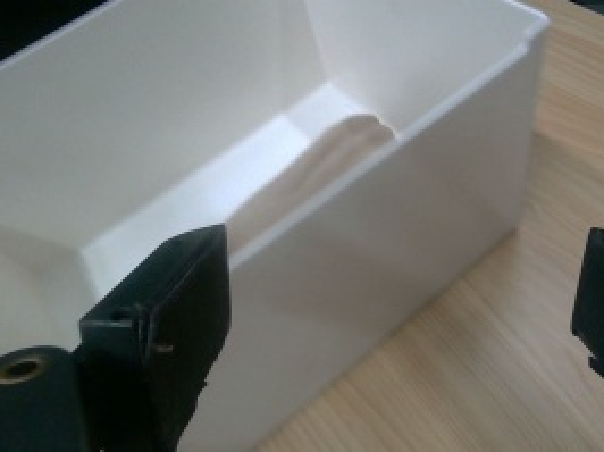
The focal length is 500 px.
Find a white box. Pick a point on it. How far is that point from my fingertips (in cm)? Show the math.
Where the fingertips would meet: pixel (392, 264), depth ~ 11.2 cm
White box: pixel (101, 148), depth ~ 33.5 cm
Ahead = object depth - fingertip depth = 33.5 - 11.2 = 22.3 cm
Right of the fingertips ~ -18.1 cm
Down from the fingertips ~ -6.6 cm
Total distance = sqrt(ahead**2 + right**2 + down**2) = sqrt(22.3**2 + (-18.1)**2 + (-6.6)**2) = 29.5 cm
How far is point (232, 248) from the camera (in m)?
0.337
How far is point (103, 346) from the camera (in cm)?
6.5
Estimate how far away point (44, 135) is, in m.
0.306
